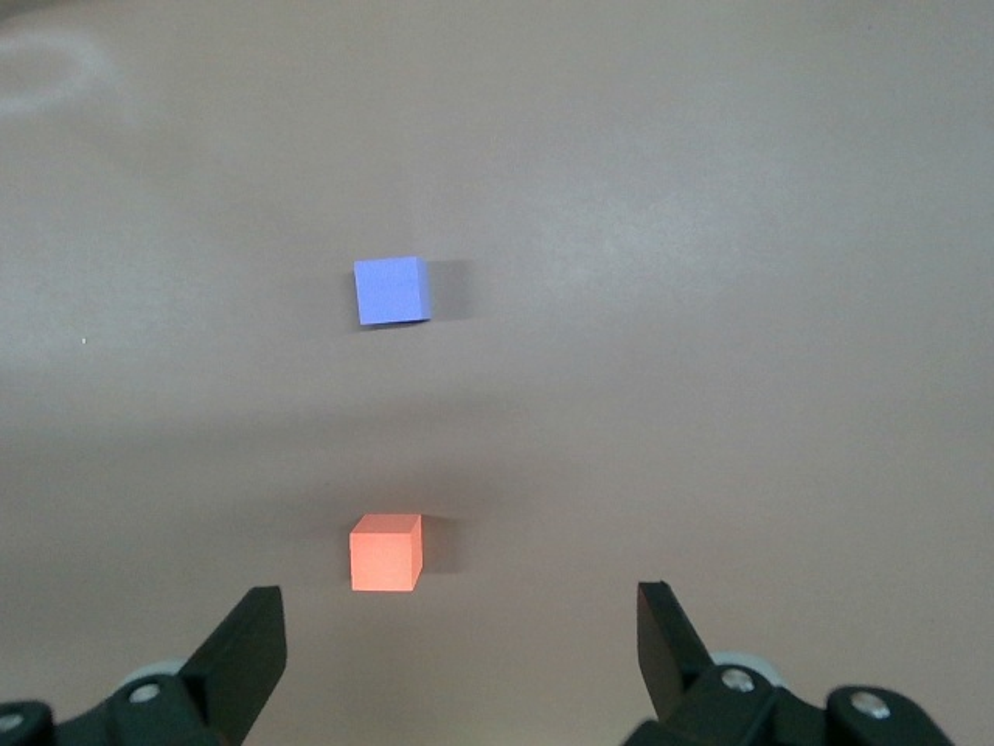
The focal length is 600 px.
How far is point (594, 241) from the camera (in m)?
0.61
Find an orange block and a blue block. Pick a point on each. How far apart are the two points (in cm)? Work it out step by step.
Orange block: pixel (384, 543), depth ≈ 59.5 cm
Blue block: pixel (392, 286), depth ≈ 56.3 cm
Offset across the image ≈ 25.0 cm
Depth offset = 59.5 − 56.3 = 3.2 cm
Distance = √(offset across the image² + depth offset²) = √(25.0² + 3.2²) = 25.2 cm
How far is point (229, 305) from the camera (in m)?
0.63
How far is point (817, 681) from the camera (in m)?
0.66
